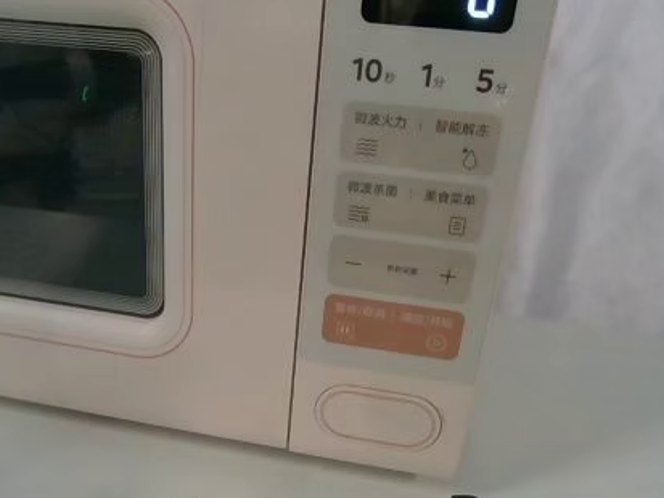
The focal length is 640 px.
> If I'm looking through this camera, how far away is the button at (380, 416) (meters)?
0.287
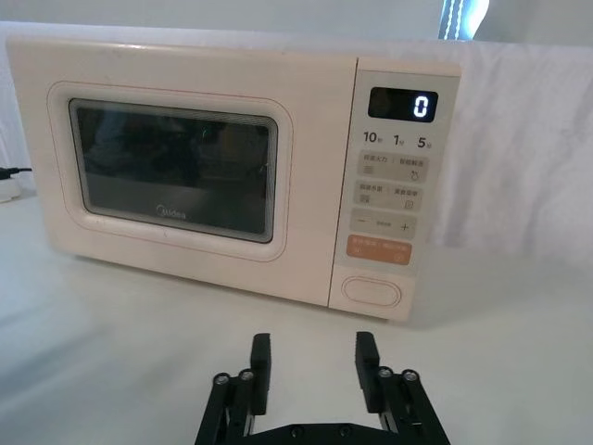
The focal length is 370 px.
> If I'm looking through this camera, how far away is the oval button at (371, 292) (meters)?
0.361
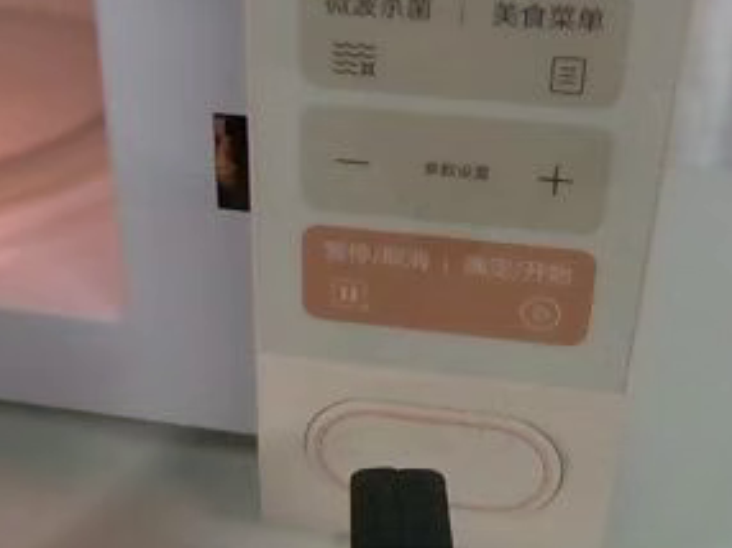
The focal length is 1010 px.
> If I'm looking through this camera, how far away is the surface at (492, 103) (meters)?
0.184
